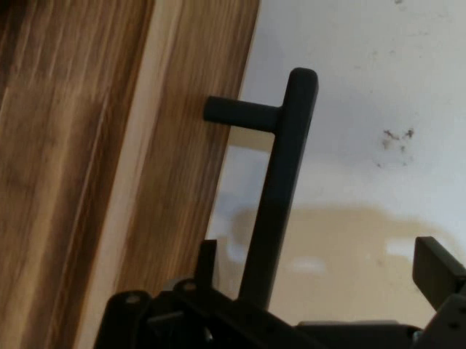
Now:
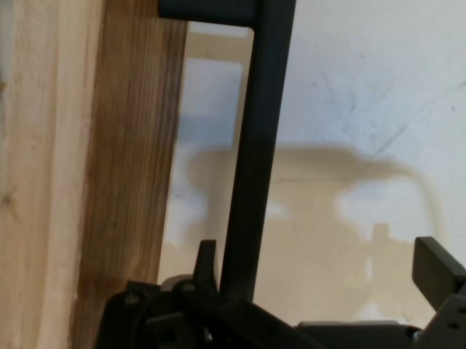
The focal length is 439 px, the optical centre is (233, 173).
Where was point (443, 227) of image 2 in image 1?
out of view
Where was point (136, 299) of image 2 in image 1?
on the gripper
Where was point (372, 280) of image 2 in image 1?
out of view
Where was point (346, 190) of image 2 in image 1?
out of view
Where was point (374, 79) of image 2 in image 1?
out of view
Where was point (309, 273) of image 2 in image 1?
out of view
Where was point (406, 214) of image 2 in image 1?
out of view
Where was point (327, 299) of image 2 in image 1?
out of view
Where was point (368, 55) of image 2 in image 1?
out of view
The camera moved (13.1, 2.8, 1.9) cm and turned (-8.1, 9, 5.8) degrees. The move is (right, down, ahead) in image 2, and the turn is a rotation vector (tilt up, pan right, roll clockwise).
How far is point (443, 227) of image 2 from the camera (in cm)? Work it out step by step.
In image 1: out of view, so can't triangulate
Depth ≈ 23.9 cm
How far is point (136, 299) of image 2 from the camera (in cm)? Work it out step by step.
In image 1: it moves with the camera, so can't triangulate
Depth ≈ 11.9 cm
